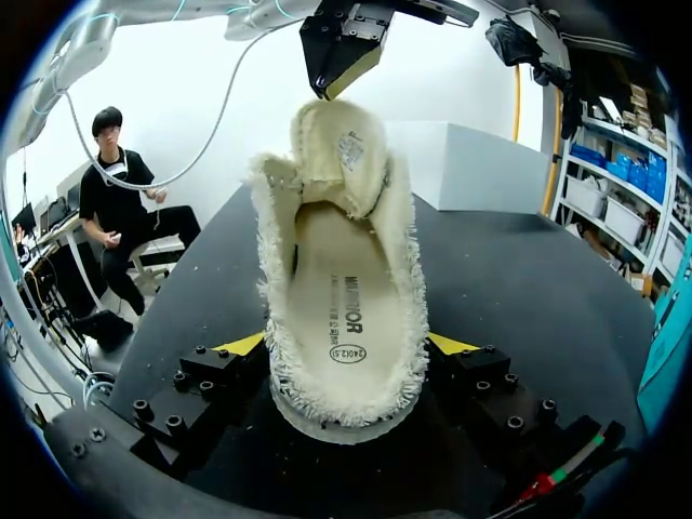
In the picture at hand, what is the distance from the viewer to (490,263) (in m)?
0.21

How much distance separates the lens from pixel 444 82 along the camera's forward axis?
3.867 ft

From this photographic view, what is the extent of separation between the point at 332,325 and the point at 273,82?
1.56 meters

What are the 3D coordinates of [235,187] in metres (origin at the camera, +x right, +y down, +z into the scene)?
(-0.785, -0.484, 1.412)

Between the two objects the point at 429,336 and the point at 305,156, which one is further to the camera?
the point at 305,156

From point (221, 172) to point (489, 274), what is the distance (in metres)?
1.64

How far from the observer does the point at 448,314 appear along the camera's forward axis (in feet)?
0.51

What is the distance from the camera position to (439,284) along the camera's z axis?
18.4 centimetres

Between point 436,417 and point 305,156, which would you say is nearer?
point 436,417

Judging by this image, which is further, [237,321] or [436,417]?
[237,321]

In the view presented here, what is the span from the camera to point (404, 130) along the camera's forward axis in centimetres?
40.9

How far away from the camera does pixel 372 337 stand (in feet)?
0.36

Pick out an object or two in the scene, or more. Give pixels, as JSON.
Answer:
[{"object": "tongue", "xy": [338, 146]}]

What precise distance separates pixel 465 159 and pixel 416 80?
4.623ft

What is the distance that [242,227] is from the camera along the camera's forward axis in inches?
11.02

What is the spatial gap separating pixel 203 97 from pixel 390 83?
125.6cm

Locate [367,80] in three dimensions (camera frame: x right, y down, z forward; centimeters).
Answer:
(12.8, -115.2, 116.5)

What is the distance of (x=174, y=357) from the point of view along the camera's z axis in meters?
0.11
